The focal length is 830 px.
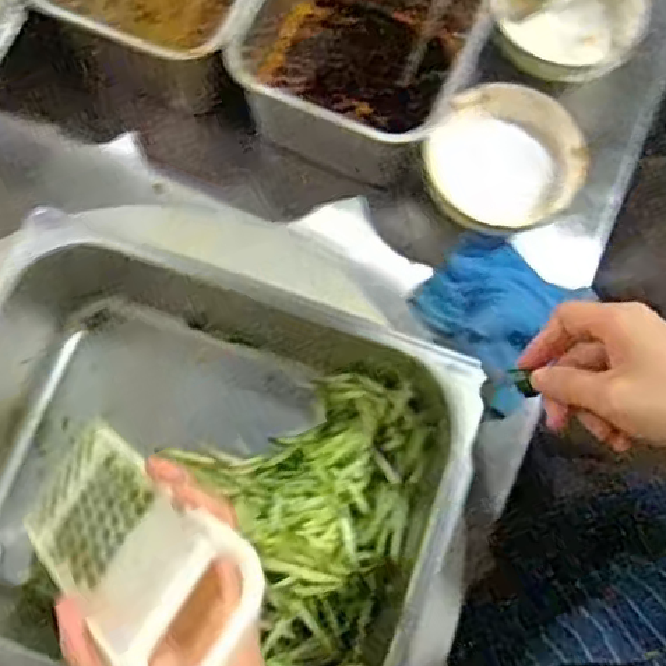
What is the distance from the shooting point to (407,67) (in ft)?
2.087

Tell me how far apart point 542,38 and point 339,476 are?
389 millimetres

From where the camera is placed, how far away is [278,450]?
0.591m

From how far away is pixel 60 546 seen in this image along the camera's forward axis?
1.691 feet

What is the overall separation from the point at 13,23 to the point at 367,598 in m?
0.467

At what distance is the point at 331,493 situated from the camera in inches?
21.84

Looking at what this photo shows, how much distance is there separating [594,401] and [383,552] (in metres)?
0.179

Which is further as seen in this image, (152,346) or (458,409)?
(152,346)

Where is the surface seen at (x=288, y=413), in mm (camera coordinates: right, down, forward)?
(-33, 58, 604)

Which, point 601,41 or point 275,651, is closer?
point 275,651

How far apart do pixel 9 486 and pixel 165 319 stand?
0.162 metres

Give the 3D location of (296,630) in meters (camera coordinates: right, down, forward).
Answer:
(-0.025, 0.197, 0.563)

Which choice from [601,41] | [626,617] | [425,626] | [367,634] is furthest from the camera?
[601,41]

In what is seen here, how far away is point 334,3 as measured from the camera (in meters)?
0.647

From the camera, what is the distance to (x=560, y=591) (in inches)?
20.29

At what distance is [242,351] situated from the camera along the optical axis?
61.6 centimetres

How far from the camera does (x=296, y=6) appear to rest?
639 millimetres

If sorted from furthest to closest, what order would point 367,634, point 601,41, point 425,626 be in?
point 601,41
point 425,626
point 367,634

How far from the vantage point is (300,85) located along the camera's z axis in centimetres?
62.2

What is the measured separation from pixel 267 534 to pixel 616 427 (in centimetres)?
22.7

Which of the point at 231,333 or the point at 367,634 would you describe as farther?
the point at 231,333

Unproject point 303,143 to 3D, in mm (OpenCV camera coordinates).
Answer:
(-24, -152, 651)
